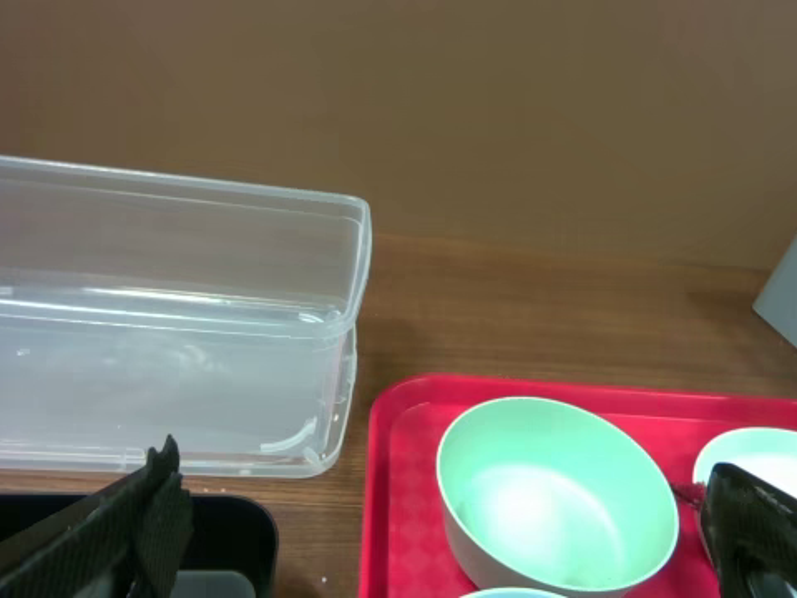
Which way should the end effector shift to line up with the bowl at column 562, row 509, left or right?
right
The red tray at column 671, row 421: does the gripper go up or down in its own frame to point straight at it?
down
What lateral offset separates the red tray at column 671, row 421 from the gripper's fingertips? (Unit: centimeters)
right: 16.6 cm
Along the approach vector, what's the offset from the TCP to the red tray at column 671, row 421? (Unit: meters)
about 0.246 m
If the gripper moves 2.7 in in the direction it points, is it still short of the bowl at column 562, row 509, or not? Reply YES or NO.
YES
